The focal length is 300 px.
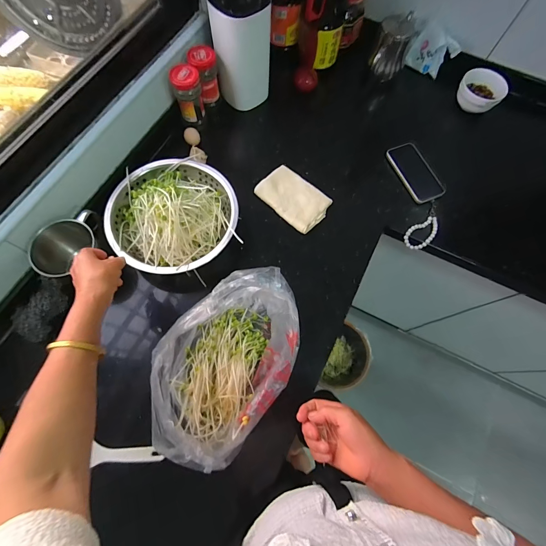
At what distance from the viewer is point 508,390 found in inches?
52.72

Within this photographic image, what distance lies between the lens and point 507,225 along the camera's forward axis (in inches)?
41.59

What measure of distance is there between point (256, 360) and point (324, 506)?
0.24 metres

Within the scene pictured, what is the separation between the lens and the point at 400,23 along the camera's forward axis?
75.8cm

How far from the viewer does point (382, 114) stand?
984 mm

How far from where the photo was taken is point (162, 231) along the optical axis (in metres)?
0.59

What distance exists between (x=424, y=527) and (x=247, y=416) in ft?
0.94

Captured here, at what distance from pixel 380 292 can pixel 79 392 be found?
1.53m

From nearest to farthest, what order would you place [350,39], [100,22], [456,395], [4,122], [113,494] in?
[113,494] → [4,122] → [100,22] → [350,39] → [456,395]

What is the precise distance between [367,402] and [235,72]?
1.43 meters

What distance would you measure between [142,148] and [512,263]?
127.7cm

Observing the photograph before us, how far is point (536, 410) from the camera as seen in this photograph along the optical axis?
52.37 inches

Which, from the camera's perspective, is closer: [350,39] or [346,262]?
[346,262]

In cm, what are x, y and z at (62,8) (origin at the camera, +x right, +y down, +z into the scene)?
(-42.8, -53.8, 60.5)

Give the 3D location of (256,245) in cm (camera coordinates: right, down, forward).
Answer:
(-3.9, -6.3, 68.7)

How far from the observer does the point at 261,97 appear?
2.665 ft

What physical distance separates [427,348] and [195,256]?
1.22m

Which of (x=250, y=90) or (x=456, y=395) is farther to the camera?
(x=456, y=395)

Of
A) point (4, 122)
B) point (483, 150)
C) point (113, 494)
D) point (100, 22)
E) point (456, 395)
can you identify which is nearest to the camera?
point (113, 494)

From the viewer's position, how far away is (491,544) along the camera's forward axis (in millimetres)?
204

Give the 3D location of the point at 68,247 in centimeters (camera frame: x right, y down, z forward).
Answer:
(-41.3, -5.1, 60.2)

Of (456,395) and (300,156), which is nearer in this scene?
(300,156)

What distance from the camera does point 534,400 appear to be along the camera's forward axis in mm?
1343
